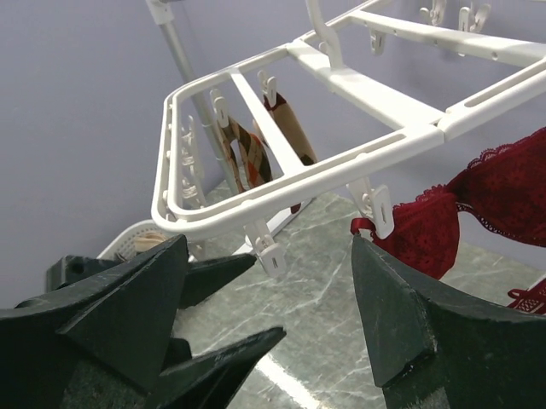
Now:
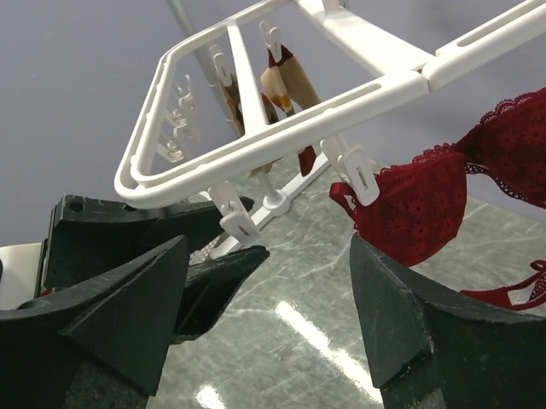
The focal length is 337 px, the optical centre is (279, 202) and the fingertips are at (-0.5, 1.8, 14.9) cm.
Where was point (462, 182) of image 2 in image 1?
[456, 219]
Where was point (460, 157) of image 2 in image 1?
[452, 196]
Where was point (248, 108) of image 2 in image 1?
[279, 150]
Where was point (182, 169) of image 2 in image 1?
[227, 205]
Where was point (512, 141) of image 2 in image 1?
[496, 184]
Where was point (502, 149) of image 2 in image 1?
[488, 190]
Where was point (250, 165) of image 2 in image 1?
[288, 203]
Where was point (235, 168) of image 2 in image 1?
[276, 204]
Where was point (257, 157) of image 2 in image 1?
[296, 195]
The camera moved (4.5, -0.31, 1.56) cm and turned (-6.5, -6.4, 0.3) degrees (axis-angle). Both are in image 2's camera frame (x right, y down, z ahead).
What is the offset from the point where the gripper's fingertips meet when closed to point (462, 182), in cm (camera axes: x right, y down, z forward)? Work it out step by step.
Match in image 1: (456, 219)
Lens distortion: small
Without the rotation = (456, 219) rotated by (6.5, 6.4, -0.3) degrees = (507, 179)
Shift in x = 507 − 462 = 45 px
Pixels from centre = 507 − 279 = 228 px
Depth = (focal length × move right − pixels from centre × move ahead) / shift = (337 × 4.5 − 228 × 1.56) / 45 = (1516.5 − 355.68) / 45 = 1160.82 / 45 = 25.8 cm
Right of the camera ≈ 14.2 cm
Down from the camera ≈ -1.5 cm
From the fingertips = (right, down, depth) − fingertips = (14.2, -1.5, 25.8) − (-0.5, 1.8, 14.9) = (14.7, -3.3, 10.9) cm
Between the fingers? no
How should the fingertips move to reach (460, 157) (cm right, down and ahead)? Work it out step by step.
Match in image 1: (452, 196)
Lens distortion: small
Without the rotation = (452, 196) rotated by (6.5, 6.4, -0.3) degrees = (504, 155)
Shift in x = 504 − 460 = 44 px
Pixels from centre = 504 − 279 = 225 px
Depth = (focal length × move right − pixels from centre × move ahead) / shift = (337 × 4.5 − 225 × 1.56) / 44 = (1516.5 − 351) / 44 = 1165.5 / 44 = 26.5 cm
Right of the camera = (x − centre x) × depth / focal length = (460 − 279) × 26.5 / 337 = 14.2 cm
Down from the camera = (y − centre y) × depth / focal length = (157 − 202) × 26.5 / 337 = -3.5 cm
From the fingertips = (right, down, depth) − fingertips = (14.2, -3.5, 26.5) − (-0.5, 1.8, 14.9) = (14.7, -5.3, 11.6) cm
Between the fingers? no
